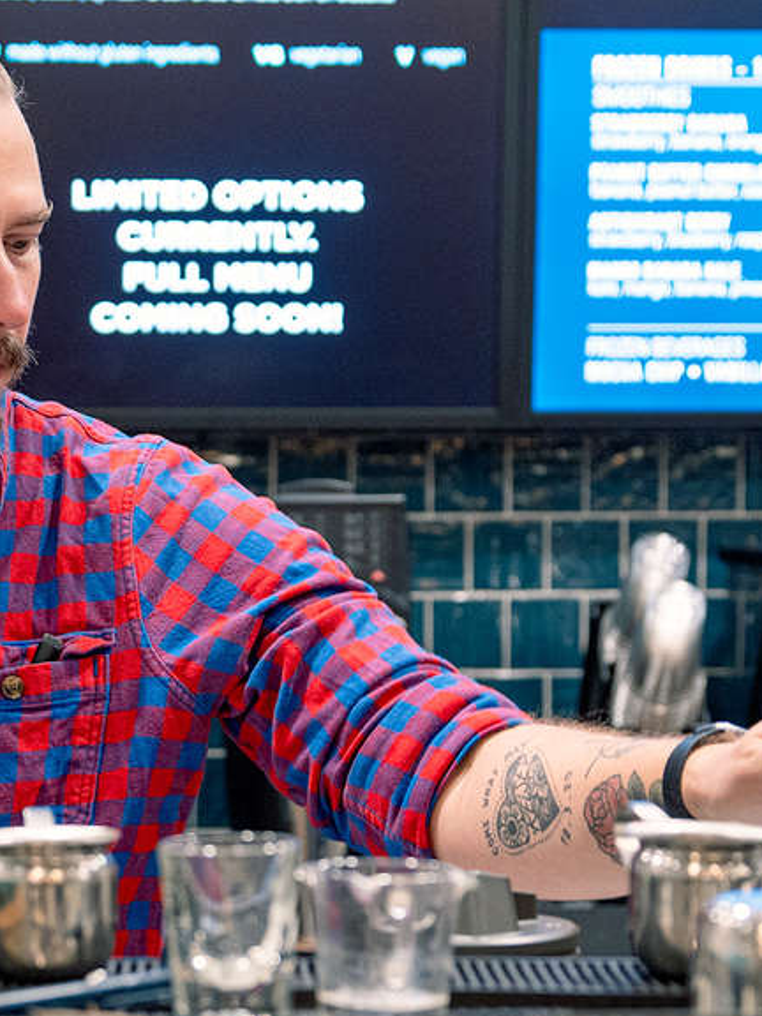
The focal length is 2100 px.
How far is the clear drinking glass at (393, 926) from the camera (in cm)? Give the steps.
Opposite edges: (298, 880), (470, 881)
Actual size ≈ 8.5 cm
Size in pixels = √((470 - 298)² + (881 - 880)²) = 172 px
Depth = focal length × actual size / size in pixels = 2100 × 8.5 / 172 = 103.8 cm
